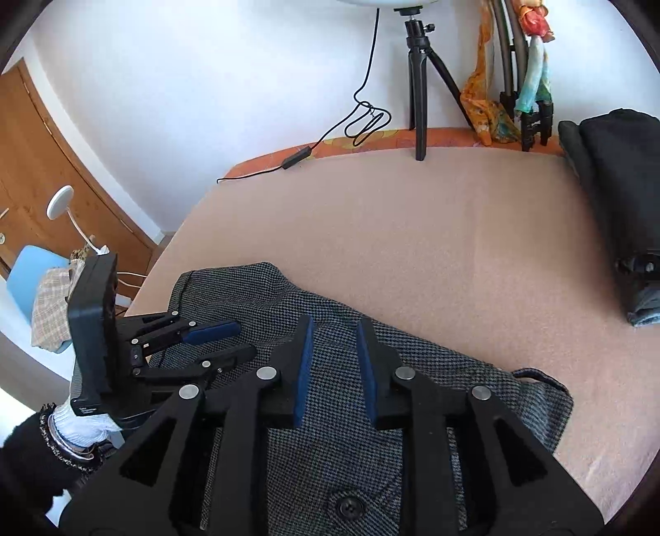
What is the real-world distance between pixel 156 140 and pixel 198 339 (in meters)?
0.825

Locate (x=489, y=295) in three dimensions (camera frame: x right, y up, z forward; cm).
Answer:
(13.1, -2.6, 17.9)

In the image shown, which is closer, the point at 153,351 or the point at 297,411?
the point at 297,411

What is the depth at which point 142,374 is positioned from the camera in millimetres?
142

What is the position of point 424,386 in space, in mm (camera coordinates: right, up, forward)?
(31, -41, 73)

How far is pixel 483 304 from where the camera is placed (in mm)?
178

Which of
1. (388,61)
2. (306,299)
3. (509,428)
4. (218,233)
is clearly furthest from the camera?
(218,233)

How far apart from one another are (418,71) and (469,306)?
0.288 meters

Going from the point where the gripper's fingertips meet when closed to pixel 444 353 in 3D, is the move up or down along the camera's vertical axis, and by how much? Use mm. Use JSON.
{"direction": "down", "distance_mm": 26}

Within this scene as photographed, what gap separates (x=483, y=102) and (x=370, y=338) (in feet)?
1.086

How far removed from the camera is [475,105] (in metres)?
0.247

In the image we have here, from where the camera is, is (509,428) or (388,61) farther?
(388,61)

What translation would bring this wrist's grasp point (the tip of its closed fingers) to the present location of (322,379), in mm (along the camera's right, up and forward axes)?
(-7, -50, 46)

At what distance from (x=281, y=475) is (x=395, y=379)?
0.143 m

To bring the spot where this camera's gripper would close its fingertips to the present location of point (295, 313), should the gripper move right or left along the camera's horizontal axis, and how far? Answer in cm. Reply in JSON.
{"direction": "left", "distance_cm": 3.2}

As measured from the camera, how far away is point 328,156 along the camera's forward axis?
1.362 feet

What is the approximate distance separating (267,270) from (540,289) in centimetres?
26.5

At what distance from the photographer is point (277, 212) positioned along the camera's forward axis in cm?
37.2

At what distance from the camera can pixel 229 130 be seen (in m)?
0.545

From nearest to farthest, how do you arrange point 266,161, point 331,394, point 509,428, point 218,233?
point 509,428
point 331,394
point 218,233
point 266,161

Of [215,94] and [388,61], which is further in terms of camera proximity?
[215,94]

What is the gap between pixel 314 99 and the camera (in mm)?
405

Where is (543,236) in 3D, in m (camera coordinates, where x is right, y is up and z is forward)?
(0.206, 0.026, 0.181)

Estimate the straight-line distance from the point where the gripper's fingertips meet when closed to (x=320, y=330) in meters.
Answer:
0.076

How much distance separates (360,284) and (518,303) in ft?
0.476

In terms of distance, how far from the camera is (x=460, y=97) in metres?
0.268

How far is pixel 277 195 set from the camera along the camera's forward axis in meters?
0.403
